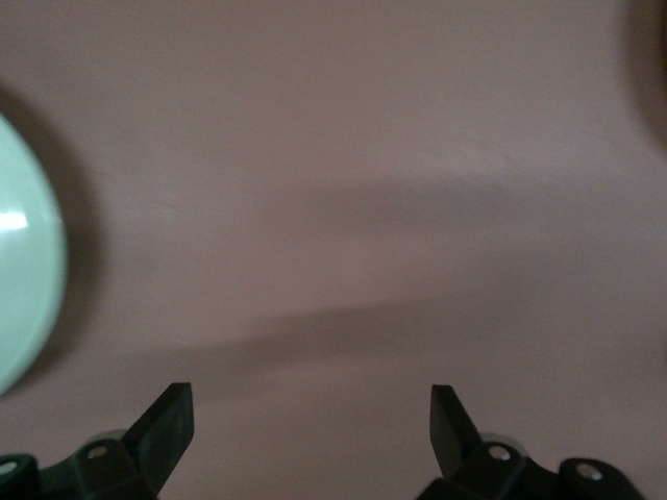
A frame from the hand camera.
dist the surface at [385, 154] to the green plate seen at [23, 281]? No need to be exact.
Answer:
~22 cm.
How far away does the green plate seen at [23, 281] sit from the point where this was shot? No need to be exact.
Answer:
~22 cm.
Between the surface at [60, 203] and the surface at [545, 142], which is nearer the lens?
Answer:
The surface at [60, 203].
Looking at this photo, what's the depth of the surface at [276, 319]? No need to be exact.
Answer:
~25 cm.
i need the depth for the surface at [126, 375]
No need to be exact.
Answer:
~24 cm.
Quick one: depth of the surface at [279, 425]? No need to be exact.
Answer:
~26 cm.
